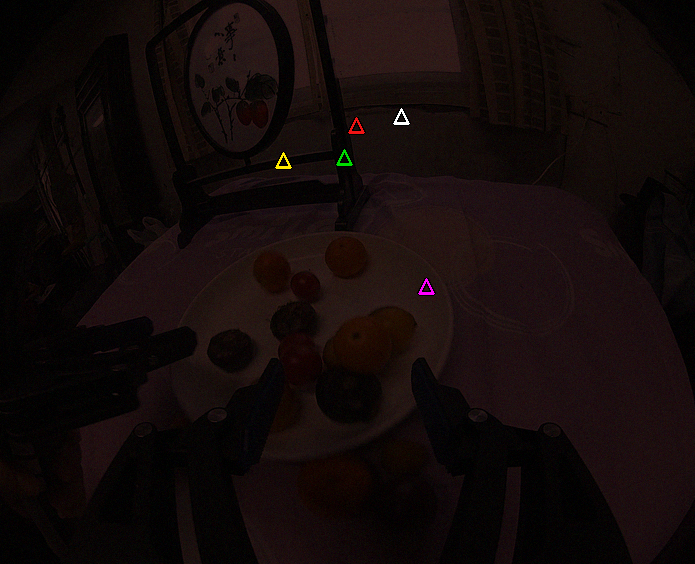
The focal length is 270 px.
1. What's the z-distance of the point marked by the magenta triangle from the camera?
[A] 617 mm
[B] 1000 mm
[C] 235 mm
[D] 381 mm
[C]
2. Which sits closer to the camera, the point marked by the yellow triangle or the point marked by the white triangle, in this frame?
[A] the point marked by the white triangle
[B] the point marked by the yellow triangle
[B]
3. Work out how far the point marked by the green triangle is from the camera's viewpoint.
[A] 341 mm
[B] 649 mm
[A]
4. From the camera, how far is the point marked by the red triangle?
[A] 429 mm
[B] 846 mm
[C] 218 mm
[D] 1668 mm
[B]
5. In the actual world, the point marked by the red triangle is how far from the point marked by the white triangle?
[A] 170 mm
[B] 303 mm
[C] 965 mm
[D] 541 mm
[A]
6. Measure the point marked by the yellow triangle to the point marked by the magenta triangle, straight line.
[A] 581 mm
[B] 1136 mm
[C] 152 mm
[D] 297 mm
[D]
